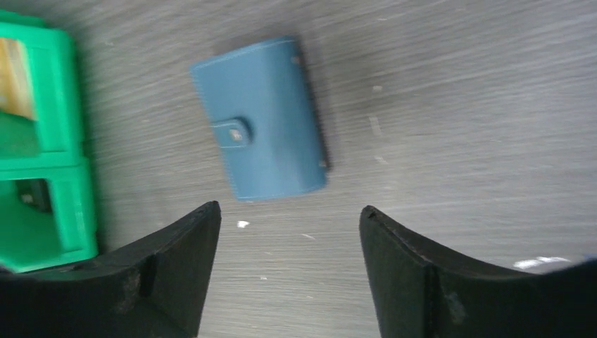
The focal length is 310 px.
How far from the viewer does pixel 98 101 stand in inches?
11.40

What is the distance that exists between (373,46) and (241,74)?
3.41 inches

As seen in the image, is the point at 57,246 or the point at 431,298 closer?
the point at 431,298

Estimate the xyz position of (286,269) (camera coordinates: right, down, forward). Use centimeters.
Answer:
(-0.8, 9.2, 29.2)

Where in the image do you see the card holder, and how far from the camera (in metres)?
[264,120], 0.201 metres

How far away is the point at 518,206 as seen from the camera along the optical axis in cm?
20.1

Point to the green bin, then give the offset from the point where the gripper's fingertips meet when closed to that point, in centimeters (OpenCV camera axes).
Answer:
(66, 105), offset (-19.6, -7.6, 11.3)

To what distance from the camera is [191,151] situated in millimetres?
276

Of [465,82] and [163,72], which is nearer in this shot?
[465,82]

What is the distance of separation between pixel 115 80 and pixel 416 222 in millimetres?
286

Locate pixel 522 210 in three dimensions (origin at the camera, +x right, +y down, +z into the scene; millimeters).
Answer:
(152, 25, 201)

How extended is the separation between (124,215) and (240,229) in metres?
0.15

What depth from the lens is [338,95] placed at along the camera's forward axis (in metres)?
0.21

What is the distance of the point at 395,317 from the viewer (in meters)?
0.10

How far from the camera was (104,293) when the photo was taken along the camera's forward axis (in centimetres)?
5.9

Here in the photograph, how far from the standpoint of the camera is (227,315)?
350mm

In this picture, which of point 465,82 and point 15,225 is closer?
point 465,82

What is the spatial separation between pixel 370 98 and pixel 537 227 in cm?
14.2

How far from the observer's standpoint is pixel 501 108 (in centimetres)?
18.4
